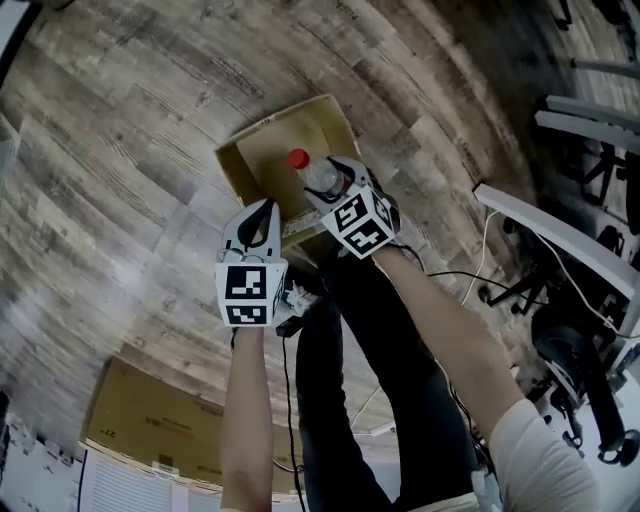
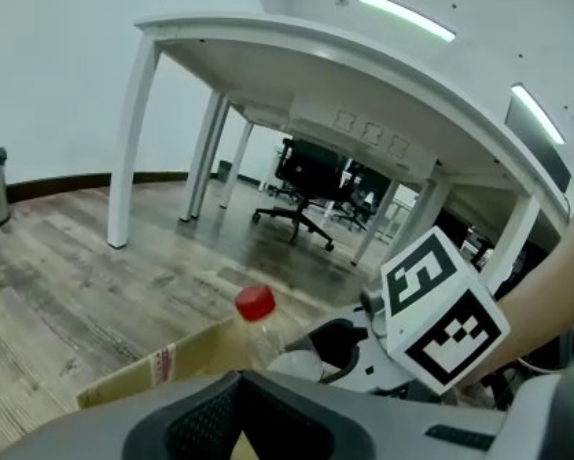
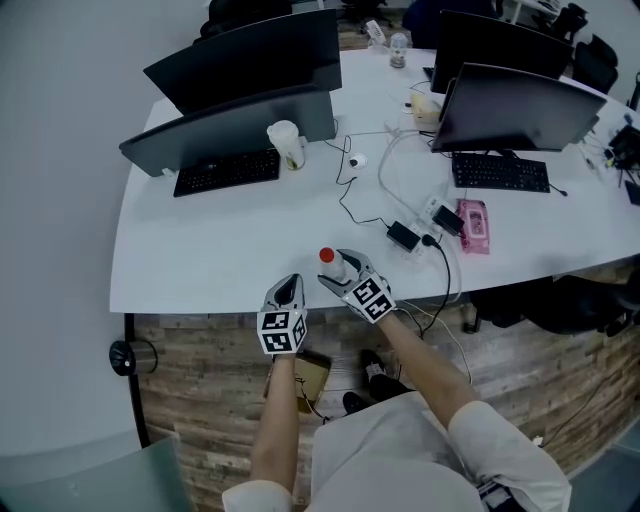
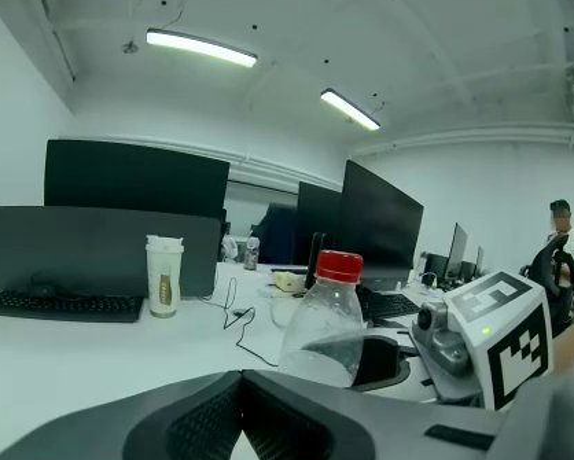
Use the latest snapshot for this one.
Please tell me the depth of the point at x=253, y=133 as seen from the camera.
Estimated at 3521 mm.
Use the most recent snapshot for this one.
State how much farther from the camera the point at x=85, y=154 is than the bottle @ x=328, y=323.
It's 301 mm farther away.
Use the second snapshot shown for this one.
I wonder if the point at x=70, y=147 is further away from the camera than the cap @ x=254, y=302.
Yes.
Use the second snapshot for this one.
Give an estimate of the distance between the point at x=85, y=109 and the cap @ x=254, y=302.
Just about 1438 mm.
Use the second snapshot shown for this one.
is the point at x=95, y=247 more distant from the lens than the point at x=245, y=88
No.
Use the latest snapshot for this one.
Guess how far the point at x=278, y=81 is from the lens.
Approximately 3088 mm.
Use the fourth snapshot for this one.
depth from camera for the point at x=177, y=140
The point at x=177, y=140 sits about 2711 mm away.
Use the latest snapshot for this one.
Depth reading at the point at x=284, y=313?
586 mm, roughly.
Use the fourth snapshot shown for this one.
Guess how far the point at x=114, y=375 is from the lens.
I'd say 186 mm.
